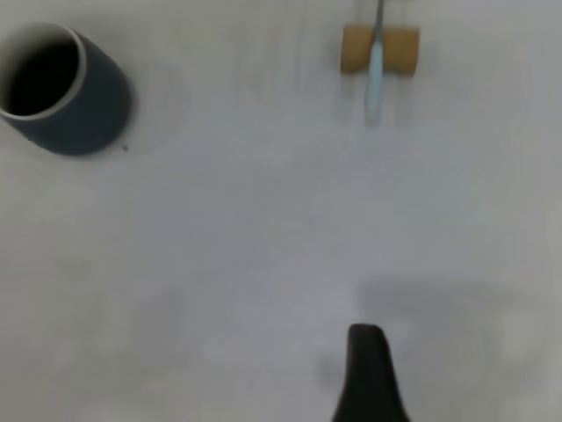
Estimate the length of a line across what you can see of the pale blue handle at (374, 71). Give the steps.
Real size: about 6.3 cm
Edges: (374, 43), (374, 122)
Size in the image = 122 - 43 = 79 px
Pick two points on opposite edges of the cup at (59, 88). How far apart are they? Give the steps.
Real size: about 8.5 cm
Edges: (24, 134), (94, 44)
Size in the image = sqrt((94 - 24)^2 + (134 - 44)^2) = 114 px
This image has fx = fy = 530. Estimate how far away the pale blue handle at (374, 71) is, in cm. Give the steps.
Distance = focal length * real size / size in the image = 530 * 6.3 / 79 = 42.3 cm
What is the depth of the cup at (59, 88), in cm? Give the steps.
Distance = focal length * real size / size in the image = 530 * 8.5 / 114 = 39.5 cm
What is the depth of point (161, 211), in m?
0.449
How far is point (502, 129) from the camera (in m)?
0.437
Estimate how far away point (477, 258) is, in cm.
41.9
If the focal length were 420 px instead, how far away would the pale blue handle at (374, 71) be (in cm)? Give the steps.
Distance = focal length * real size / size in the image = 420 * 6.3 / 79 = 33.5 cm
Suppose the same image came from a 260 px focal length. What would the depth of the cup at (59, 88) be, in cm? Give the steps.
Distance = focal length * real size / size in the image = 260 * 8.5 / 114 = 19.4 cm
